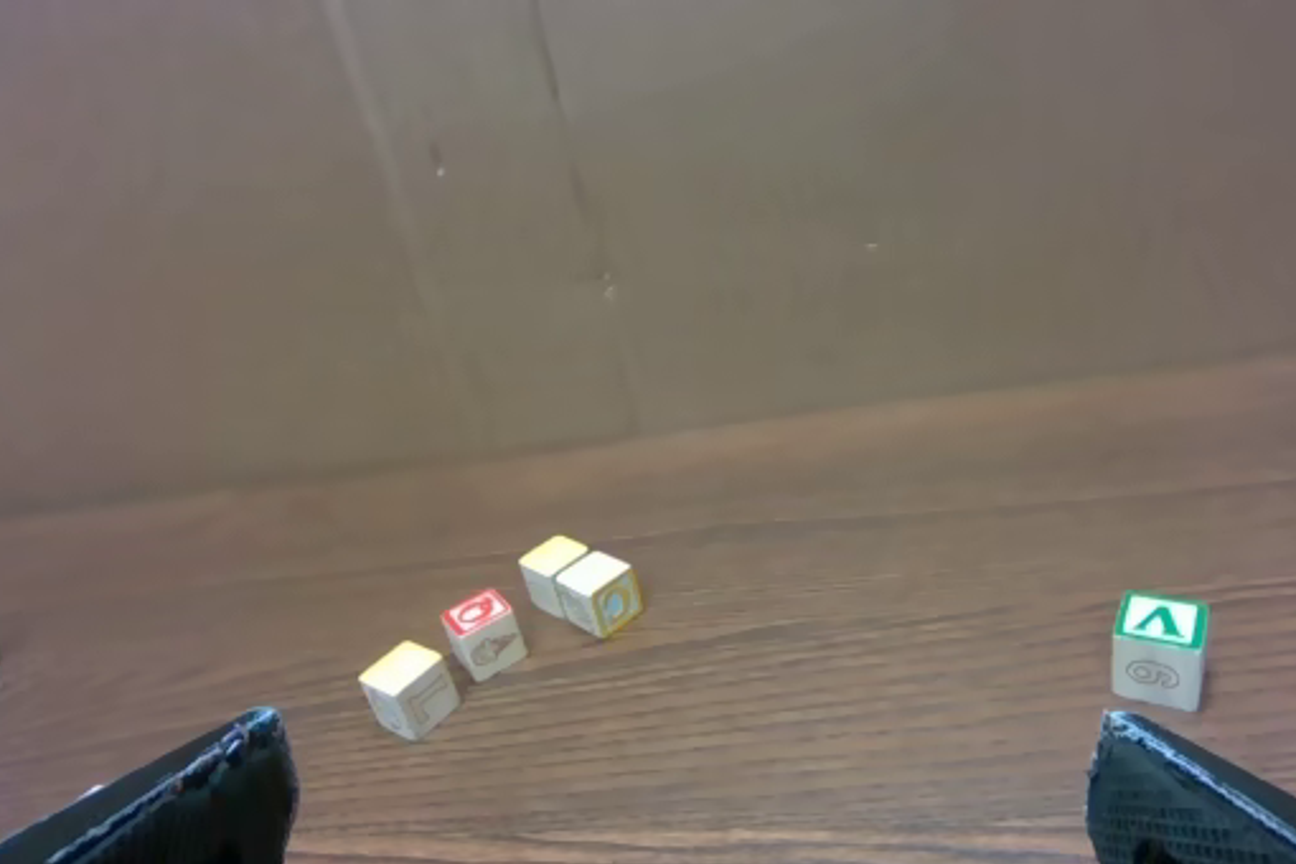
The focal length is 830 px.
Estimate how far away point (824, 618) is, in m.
0.407
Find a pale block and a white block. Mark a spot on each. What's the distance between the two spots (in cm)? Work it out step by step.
Pale block: at (600, 595), depth ≈ 42.0 cm
White block: at (481, 626), depth ≈ 41.0 cm
Gap across the image ≈ 6.0 cm
Depth gap = 42.0 - 41.0 = 1.0 cm
Total distance = sqrt(gap across the image^2 + depth gap^2) = sqrt(6.0^2 + 1.0^2) = 6.1 cm
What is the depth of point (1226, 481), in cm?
43.5
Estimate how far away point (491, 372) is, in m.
0.661
